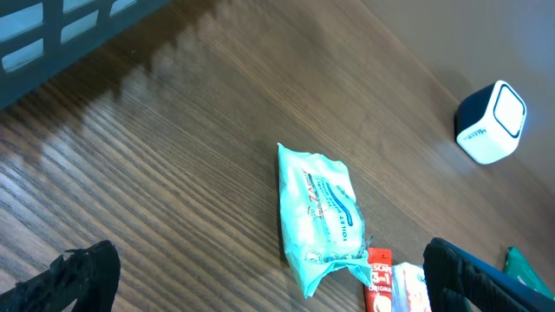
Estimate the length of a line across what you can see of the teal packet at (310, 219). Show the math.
Physical size ≈ 6.5 cm
Endpoints: (280, 221), (362, 216)
Size in the image = √((362 - 280)² + (221 - 216)²) = 82 px
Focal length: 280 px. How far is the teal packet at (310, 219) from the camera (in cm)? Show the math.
Depth = focal length · physical size / size in the image = 280 · 6.5 / 82 = 22.2 cm
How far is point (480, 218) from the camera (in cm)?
42.8
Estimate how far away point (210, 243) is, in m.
0.20
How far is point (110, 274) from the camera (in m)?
0.08
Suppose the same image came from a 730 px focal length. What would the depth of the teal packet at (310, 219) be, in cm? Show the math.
Depth = focal length · physical size / size in the image = 730 · 6.5 / 82 = 57.9 cm
